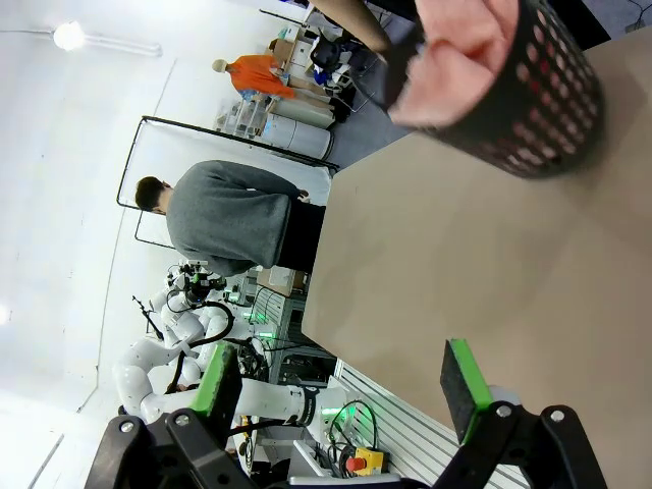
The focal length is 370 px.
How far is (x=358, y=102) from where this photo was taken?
377.7 cm

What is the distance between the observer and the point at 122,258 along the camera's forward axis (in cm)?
347.8

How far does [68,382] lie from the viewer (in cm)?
328.9

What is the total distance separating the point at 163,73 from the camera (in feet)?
11.254

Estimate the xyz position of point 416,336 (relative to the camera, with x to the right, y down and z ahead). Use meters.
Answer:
(0.170, 0.163, 0.680)

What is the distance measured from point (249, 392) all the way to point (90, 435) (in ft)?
10.528

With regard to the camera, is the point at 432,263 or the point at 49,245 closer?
the point at 432,263

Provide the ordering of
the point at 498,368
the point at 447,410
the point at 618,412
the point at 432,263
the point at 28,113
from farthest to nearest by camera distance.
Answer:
1. the point at 28,113
2. the point at 432,263
3. the point at 447,410
4. the point at 498,368
5. the point at 618,412

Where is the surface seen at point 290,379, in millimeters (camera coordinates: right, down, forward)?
(-250, 881, 2431)

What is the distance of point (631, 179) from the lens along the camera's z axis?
32.9 centimetres

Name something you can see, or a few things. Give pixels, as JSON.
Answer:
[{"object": "towel", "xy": [460, 63]}, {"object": "basket", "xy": [530, 92]}]

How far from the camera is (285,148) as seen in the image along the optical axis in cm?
387.9

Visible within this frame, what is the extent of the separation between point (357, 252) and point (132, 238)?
10.675 feet

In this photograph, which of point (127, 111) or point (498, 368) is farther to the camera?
point (127, 111)

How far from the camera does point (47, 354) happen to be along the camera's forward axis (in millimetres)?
3175

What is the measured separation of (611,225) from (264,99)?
153.50 inches

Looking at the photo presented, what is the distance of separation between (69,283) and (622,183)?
168.35 inches

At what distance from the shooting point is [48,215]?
10.202ft
